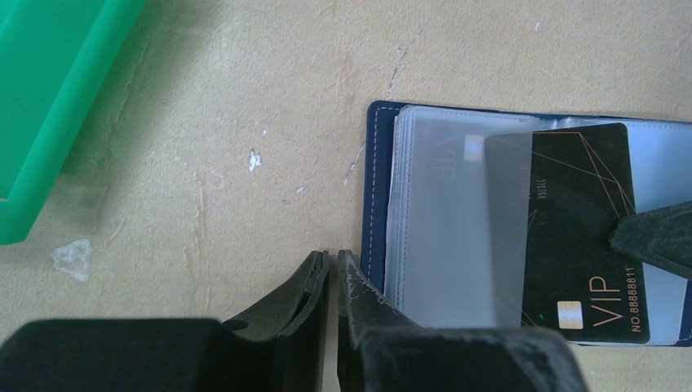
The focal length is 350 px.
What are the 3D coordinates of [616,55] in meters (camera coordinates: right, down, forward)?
(0.122, -0.066, 0.160)

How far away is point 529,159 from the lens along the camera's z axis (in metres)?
0.145

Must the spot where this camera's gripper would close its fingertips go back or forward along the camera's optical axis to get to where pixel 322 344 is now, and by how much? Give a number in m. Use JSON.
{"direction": "back", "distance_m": 0.018}

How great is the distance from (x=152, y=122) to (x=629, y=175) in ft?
0.631

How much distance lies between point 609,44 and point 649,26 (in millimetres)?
21

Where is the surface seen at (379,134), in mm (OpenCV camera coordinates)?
(12, -28, 149)

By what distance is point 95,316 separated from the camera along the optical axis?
0.479 ft

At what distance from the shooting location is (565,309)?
0.140 m

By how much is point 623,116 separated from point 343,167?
13.2cm

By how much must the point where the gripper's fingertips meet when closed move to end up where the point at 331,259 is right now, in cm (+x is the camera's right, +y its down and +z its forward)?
(-0.1, 0.1, 0.5)

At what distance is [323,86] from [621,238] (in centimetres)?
13.2

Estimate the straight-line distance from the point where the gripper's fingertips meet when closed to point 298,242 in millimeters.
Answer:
17

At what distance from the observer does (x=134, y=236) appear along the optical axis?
146mm

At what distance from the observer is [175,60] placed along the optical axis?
145mm

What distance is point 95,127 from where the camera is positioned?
14.3cm

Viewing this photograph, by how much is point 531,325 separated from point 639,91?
0.119 metres

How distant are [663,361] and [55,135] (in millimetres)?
271

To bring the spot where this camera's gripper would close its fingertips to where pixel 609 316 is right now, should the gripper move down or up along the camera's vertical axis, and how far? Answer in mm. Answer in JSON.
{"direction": "down", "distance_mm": 21}

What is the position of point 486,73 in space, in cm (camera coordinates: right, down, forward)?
(6.0, -5.6, 15.5)

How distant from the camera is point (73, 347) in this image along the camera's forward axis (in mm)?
31

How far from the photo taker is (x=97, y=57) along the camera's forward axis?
113 mm

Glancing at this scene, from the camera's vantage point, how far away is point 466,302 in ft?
0.482
